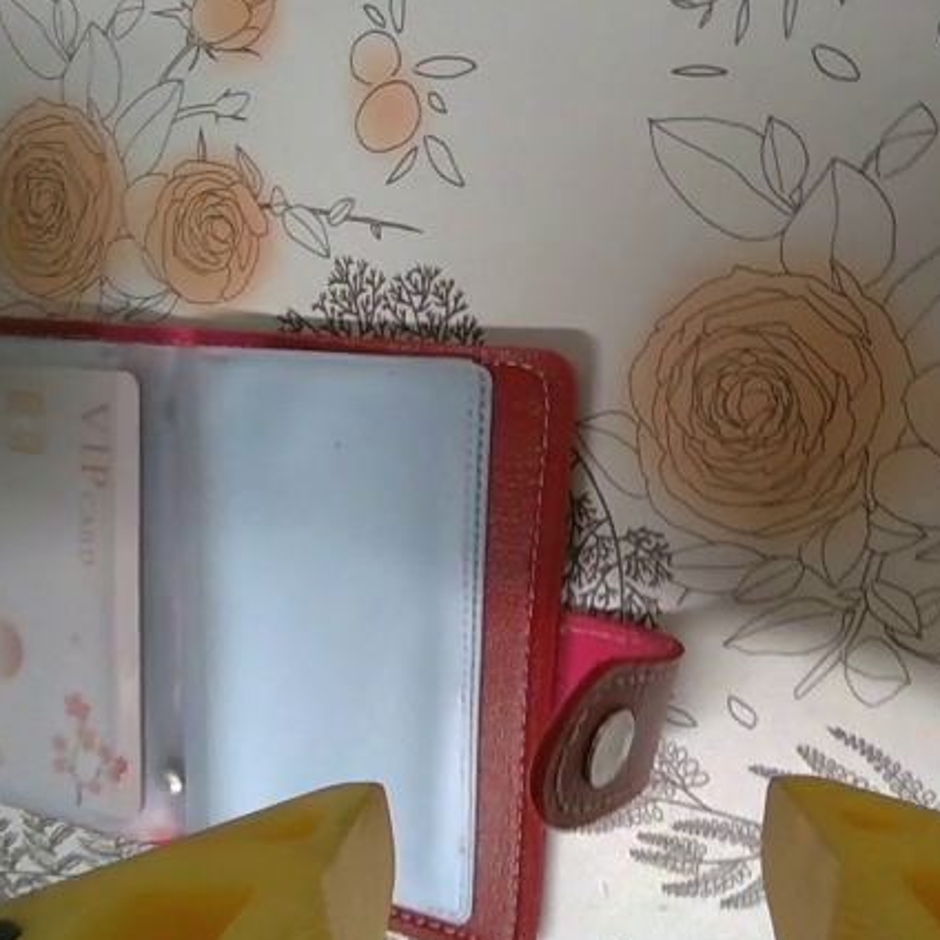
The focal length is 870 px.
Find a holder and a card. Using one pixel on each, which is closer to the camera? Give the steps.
Holder: pixel (535, 513), depth ≈ 13.6 cm
Card: pixel (41, 601), depth ≈ 18.4 cm
Comparison: 13.6 < 18.4
Closer to the camera: holder
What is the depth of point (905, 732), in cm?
12.3
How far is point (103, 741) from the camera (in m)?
0.181
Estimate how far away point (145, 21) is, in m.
0.160
